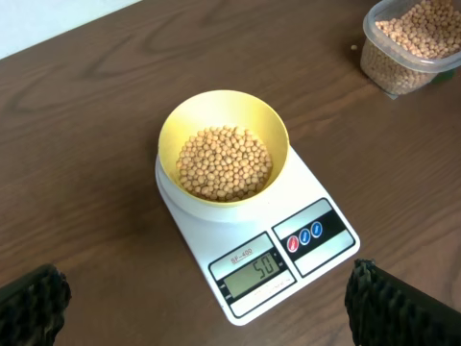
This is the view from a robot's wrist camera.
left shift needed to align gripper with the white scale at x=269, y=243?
nope

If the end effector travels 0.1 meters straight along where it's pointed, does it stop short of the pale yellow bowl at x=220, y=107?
yep

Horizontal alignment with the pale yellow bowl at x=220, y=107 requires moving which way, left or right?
right

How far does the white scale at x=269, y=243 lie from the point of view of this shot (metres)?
0.308 meters

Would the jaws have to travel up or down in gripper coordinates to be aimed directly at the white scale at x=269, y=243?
down

